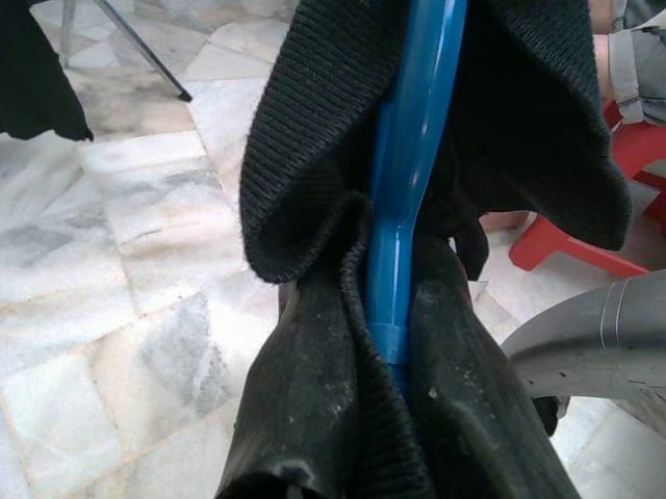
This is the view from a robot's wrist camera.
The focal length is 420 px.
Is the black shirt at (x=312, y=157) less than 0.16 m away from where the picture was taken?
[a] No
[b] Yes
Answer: b
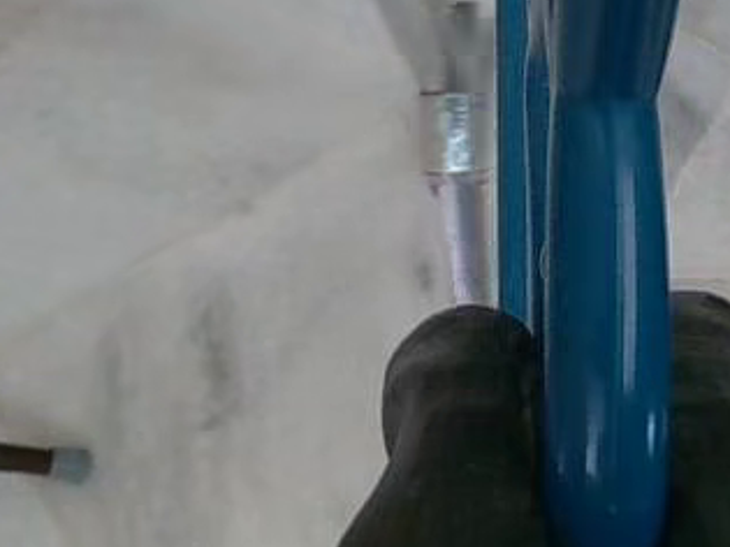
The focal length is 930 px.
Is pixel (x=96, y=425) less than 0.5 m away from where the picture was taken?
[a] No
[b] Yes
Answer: a
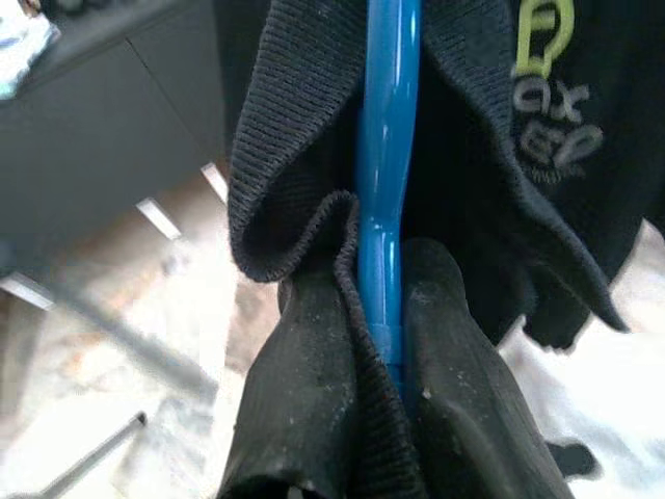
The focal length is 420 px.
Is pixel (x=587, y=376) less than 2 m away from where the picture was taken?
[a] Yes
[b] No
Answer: a
